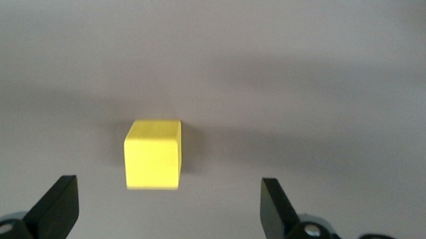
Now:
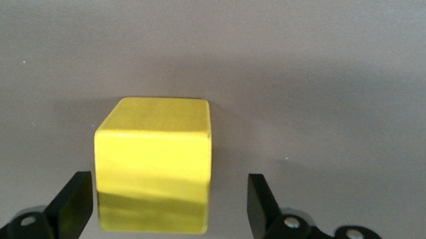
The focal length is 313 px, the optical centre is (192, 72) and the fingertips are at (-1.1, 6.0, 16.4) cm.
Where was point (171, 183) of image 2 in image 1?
[161, 165]
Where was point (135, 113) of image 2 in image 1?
[142, 129]
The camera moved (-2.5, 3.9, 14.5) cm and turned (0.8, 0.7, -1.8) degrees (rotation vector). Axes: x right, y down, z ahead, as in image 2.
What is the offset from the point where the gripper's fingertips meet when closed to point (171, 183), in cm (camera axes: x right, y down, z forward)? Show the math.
In image 1: (161, 165)
Lens distortion: small
Without the rotation = (161, 165) rotated by (-0.8, -0.7, 1.8) degrees = (154, 169)
Shift in x = 154 - 171 = -17 px
Pixels from centre = 154 - 192 = -38 px
Depth = (focal length * move right - pixels from centre * move ahead) / shift = (313 * (-2.5) - (-38) * 14.5) / (-17) = (-782.5 - (-551)) / (-17) = -231.5 / (-17) = 13.6 cm
Right of the camera = (x - centre x) * depth / focal length = (171 - 192) * 13.6 / 313 = -0.9 cm
Down from the camera = (y - centre y) * depth / focal length = (183 - 72) * 13.6 / 313 = 4.8 cm
Offset = (right, down, depth) - fingertips = (-0.9, 4.8, 13.6) - (-1.1, 6.0, 16.4) = (0.2, -1.2, -2.8) cm
Between the fingers? maybe
